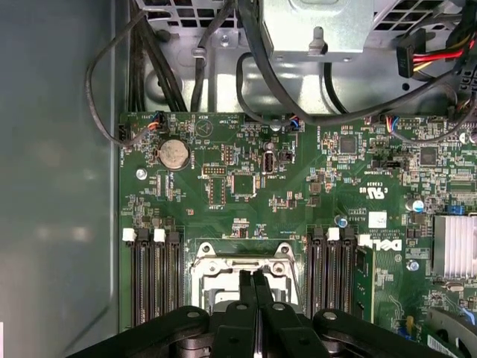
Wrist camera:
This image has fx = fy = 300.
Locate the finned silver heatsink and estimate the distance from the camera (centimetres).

column 454, row 247, 20.4 centimetres

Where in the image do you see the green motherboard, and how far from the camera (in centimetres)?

column 246, row 187, 21.4 centimetres

